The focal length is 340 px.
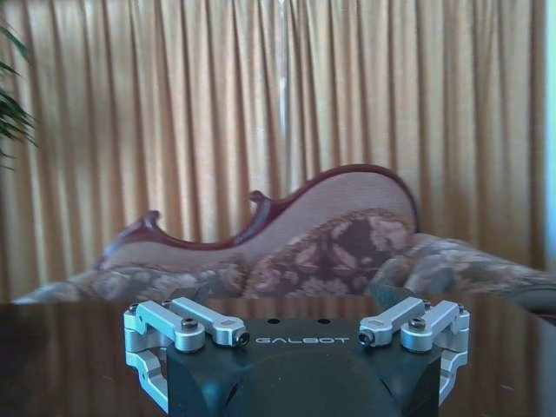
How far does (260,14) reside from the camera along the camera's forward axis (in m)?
2.174

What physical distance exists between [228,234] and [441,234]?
55.43 inches

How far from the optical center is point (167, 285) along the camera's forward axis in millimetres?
1512

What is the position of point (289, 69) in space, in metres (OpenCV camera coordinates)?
(0.102, -0.916, 2.194)

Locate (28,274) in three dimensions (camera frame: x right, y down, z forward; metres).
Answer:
(-1.744, 0.447, 2.390)

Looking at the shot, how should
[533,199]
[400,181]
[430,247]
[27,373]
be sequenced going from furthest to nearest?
[533,199] > [400,181] > [430,247] > [27,373]

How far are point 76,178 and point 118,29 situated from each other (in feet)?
3.422

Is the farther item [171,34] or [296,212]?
[171,34]

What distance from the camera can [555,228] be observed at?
1.729 meters

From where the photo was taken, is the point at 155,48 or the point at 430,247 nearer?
the point at 430,247

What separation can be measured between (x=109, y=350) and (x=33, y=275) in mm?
2491

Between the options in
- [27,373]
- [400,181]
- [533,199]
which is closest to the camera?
[27,373]

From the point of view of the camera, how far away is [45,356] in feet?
1.371

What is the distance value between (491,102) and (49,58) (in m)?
2.944

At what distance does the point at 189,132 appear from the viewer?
2268 millimetres

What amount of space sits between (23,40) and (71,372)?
275.2 cm

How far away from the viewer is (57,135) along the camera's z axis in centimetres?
232.3

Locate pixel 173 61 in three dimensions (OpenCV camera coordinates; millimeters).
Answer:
(-668, -996, 2243)

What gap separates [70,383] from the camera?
1.165ft

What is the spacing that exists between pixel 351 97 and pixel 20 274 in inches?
102.61

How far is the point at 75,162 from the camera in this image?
233.6 cm

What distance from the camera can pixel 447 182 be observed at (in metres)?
2.213

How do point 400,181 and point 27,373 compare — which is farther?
point 400,181
